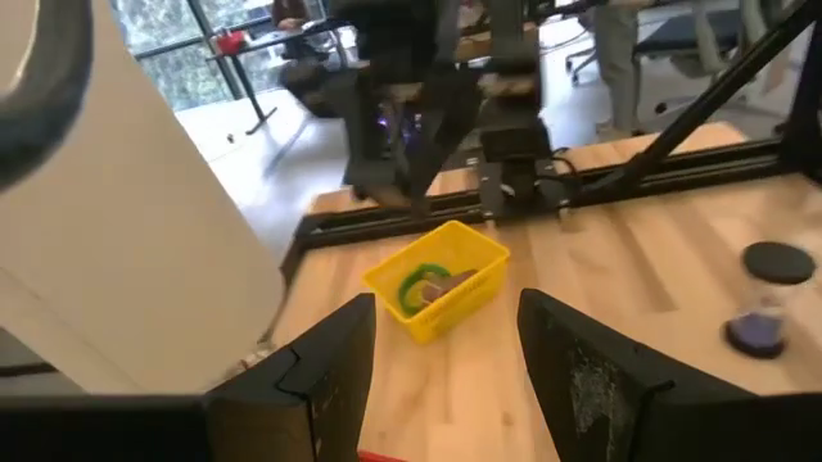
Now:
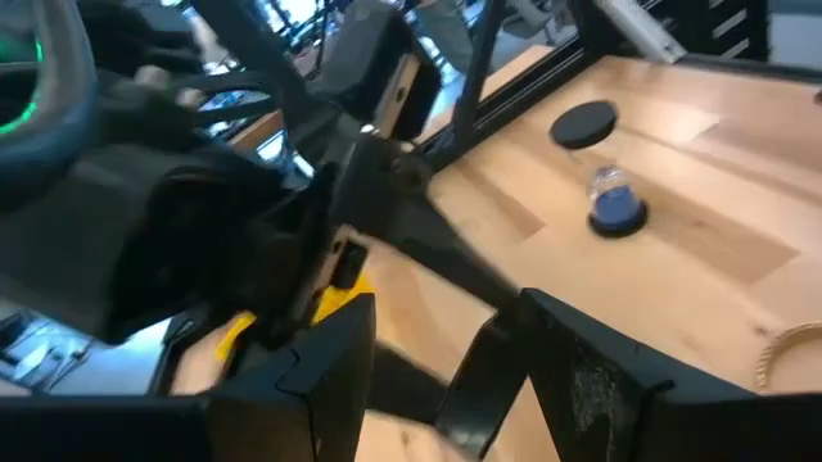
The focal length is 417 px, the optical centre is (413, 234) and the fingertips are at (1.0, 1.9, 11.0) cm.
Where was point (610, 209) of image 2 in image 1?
[752, 331]
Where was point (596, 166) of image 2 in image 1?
[762, 295]
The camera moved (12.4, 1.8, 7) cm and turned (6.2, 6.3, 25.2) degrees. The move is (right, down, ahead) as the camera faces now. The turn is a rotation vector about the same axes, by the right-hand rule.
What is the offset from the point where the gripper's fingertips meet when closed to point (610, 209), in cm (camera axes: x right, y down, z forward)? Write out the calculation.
In image 1: (752, 331)
Lens distortion: small
With the camera's turn undone = (752, 331) rotated by (-6.2, -6.3, -25.2) degrees = (703, 233)
Shift in x = 703 - 610 = 93 px
Pixels from centre = 703 - 413 = 290 px
Depth = (focal length * move right - pixels from centre * move ahead) / shift = (417 * 12.4 - 290 * 7) / 93 = (5170.8 - 2030) / 93 = 3140.8 / 93 = 33.8 cm
Right of the camera = (x - centre x) * depth / focal length = (610 - 413) * 33.8 / 417 = 16.0 cm
Down from the camera = (y - centre y) * depth / focal length = (209 - 234) * 33.8 / 417 = -2.0 cm
From the fingertips = (right, down, depth) - fingertips = (16.0, -2.0, 33.8) - (1.0, 1.9, 11.0) = (15.0, -3.9, 22.8) cm
Between the fingers? no
